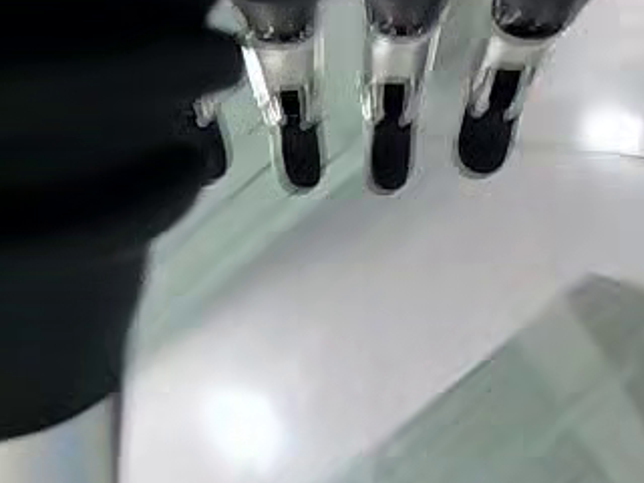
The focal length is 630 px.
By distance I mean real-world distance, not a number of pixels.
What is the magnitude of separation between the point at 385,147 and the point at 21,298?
153 mm

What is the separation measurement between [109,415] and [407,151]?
0.472ft

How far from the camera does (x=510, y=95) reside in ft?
0.540

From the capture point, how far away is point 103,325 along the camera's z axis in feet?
0.214

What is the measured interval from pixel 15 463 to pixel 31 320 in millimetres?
23

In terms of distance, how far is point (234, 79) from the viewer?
7.7 centimetres

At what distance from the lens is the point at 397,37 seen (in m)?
0.160

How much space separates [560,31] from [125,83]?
0.104 m

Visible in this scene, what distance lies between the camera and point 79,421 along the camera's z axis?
74mm

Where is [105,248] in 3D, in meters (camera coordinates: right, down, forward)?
(-0.020, 0.001, 0.059)

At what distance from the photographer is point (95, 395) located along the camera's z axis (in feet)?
0.241

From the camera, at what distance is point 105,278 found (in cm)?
6.2

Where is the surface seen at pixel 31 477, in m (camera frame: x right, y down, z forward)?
(-0.034, 0.028, 0.071)

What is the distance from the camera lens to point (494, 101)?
0.546 feet

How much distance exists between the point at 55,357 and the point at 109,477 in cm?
2.9

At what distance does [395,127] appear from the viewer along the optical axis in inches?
7.48

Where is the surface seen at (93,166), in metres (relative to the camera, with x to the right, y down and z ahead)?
(-0.020, -0.006, 0.056)
